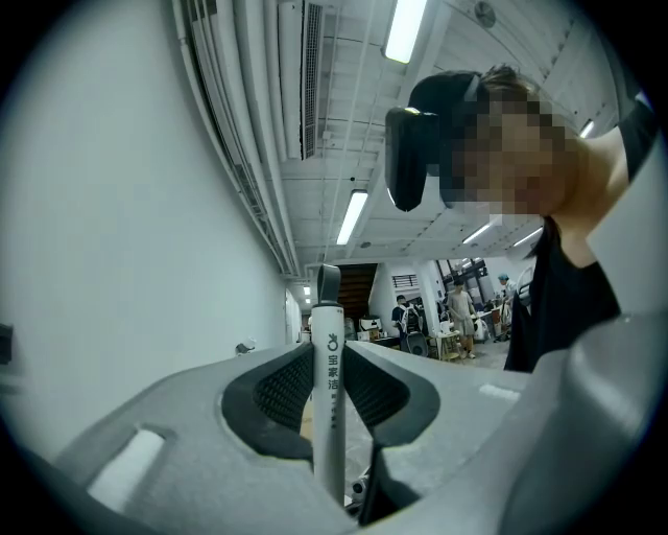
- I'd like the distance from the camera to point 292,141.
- Approximately 1.18 m
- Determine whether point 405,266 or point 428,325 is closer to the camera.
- Point 428,325
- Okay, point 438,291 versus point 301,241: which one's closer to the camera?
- Point 301,241
